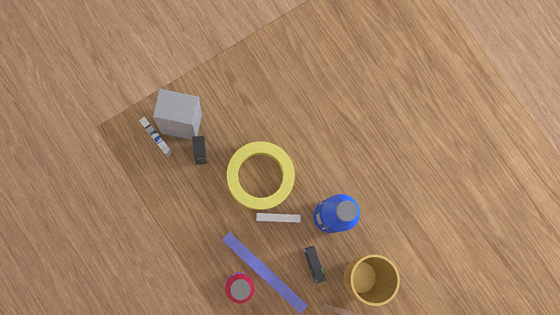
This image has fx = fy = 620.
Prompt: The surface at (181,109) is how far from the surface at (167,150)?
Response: 11 cm

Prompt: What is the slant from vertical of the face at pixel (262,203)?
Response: 90 degrees

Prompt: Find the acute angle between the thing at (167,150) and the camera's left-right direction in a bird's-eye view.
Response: 51 degrees

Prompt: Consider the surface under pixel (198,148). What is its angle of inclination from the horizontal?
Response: 0 degrees

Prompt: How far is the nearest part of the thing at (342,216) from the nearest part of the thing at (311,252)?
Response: 3 cm

